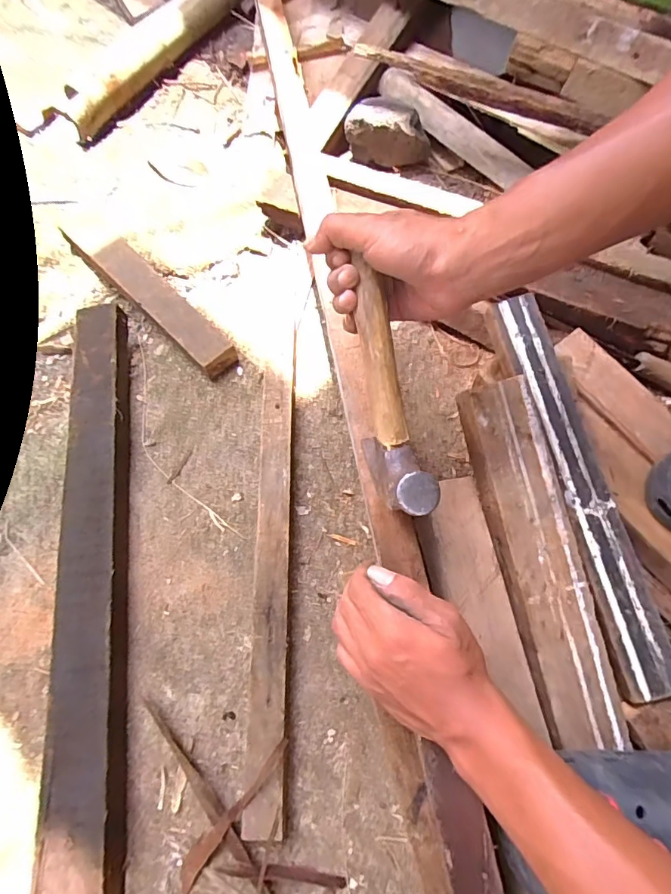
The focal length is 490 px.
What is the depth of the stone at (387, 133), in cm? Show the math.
Edge pixels: (345, 136), (427, 137)
True size ≈ 12.1 cm
Size in the image = √((427 − 345)² + (137 − 136)²) = 82 px
Depth = focal length × true size ÷ size in the image = 490 × 12.1 ÷ 82 = 72.3 cm
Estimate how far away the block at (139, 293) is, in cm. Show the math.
Edge pixels: (61, 229), (218, 378)
True size ≈ 28.4 cm
Size in the image = √((218 − 61)² + (378 − 229)²) = 216 px
Depth = focal length × true size ÷ size in the image = 490 × 28.4 ÷ 216 = 64.4 cm
